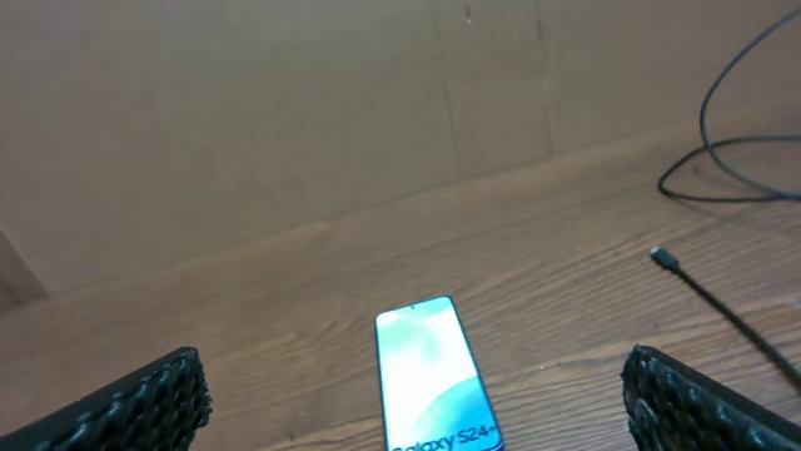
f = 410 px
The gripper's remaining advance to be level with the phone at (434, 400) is 13 cm.
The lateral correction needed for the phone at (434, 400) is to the right.
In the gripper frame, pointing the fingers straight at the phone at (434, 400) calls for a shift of 2 cm right and 16 cm down.
